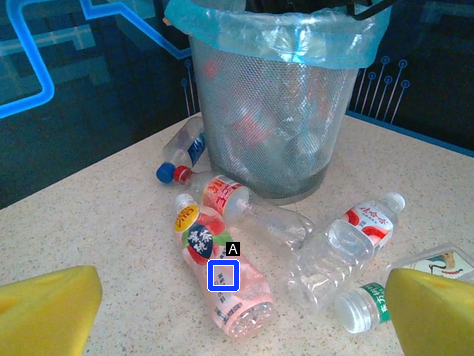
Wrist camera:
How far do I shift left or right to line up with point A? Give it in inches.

0.8 inches to the left

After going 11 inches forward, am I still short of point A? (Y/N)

N

